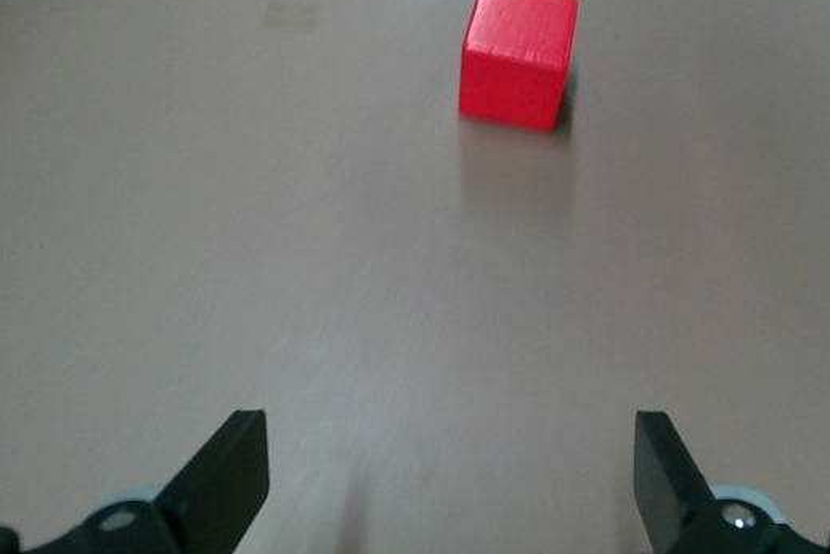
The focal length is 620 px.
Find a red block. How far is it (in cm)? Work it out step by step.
Position in the image: (516, 48)
Edges: (463, 44), (567, 64)
Size in the image = sqrt((567 - 463)^2 + (64 - 44)^2) = 106 px
Real size ≈ 4.7 cm
Depth = focal length * real size / size in the image = 620 * 4.7 / 106 = 27.5 cm
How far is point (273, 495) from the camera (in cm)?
21.3
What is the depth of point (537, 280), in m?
0.266
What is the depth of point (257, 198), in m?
0.277
